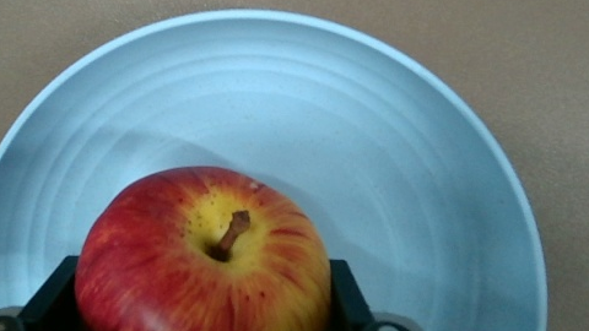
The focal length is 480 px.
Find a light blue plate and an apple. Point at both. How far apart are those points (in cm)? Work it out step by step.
Light blue plate: at (296, 102), depth ≈ 17.0 cm
Apple: at (203, 281), depth ≈ 11.3 cm
Offset in the image plane ≈ 5.3 cm
Depth offset = 17.0 − 11.3 = 5.7 cm
Straight-line distance = √(offset in the image plane² + depth offset²) = √(5.3² + 5.7²) = 7.8 cm
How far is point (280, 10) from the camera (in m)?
0.175
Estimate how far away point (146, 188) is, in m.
0.133
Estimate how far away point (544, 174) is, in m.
0.172
